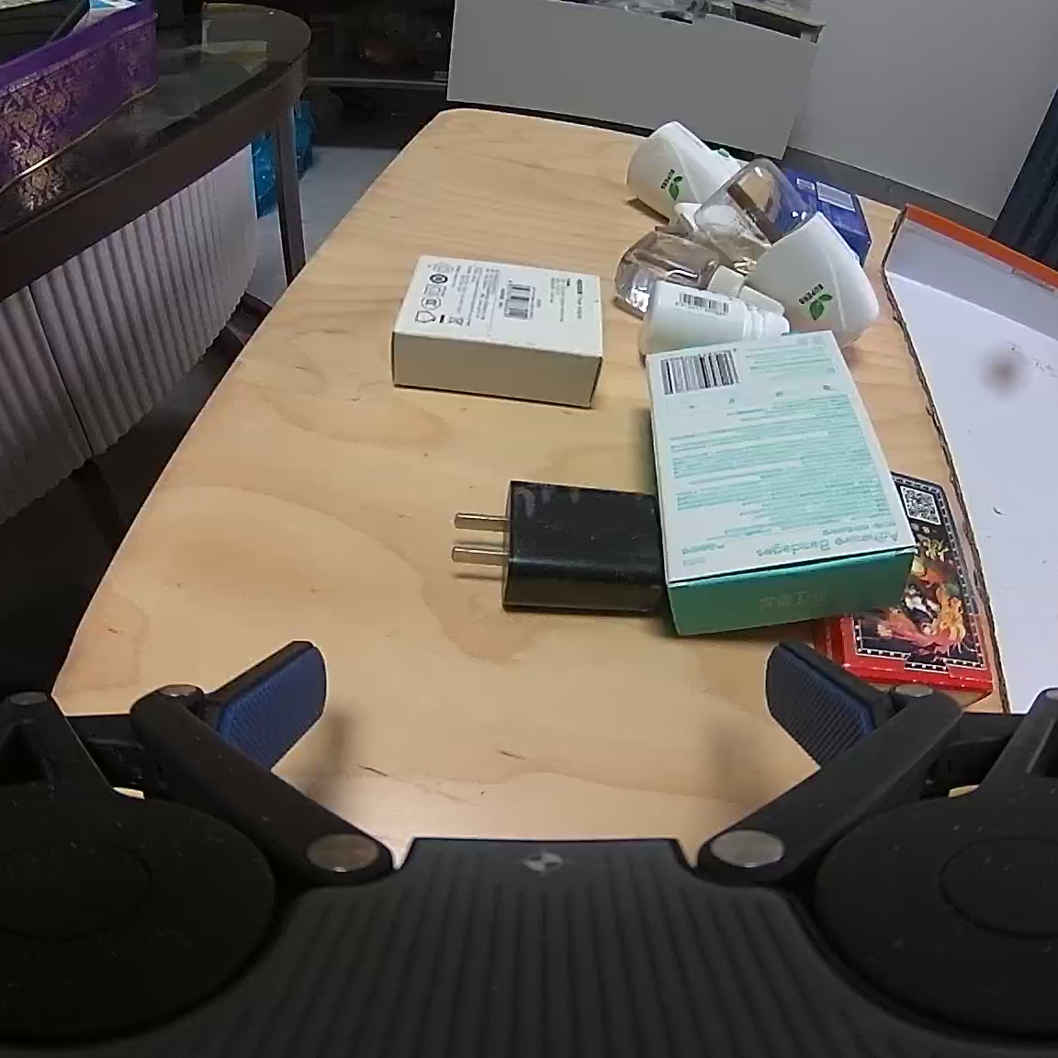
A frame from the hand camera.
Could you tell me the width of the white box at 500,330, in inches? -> Approximately 3.0in
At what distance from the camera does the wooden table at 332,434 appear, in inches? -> Approximately 9.1in
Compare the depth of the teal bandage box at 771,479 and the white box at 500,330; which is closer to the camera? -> The teal bandage box
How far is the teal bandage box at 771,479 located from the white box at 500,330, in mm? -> Approximately 109mm
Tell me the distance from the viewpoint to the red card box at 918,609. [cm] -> Approximately 19.3cm
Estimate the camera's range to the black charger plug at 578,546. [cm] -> Approximately 19.0cm
